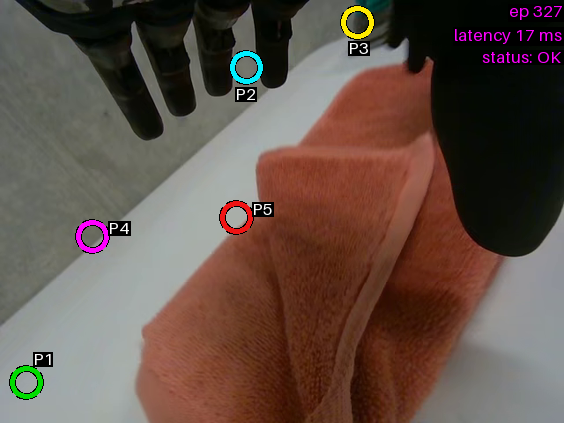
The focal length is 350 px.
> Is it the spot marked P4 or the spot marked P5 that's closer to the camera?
Of the spot marked P4 and the spot marked P5, the lower depth value goes to the spot marked P5.
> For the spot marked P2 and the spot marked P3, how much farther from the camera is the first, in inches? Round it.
How much farther the spot marked P2 is than the spot marked P3 from the camera: 7 inches.
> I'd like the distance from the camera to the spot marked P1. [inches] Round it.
The camera sees the spot marked P1 at a depth of 12 inches.
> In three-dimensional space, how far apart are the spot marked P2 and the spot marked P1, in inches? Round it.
The distance of the spot marked P2 from the spot marked P1 is about 27 inches.
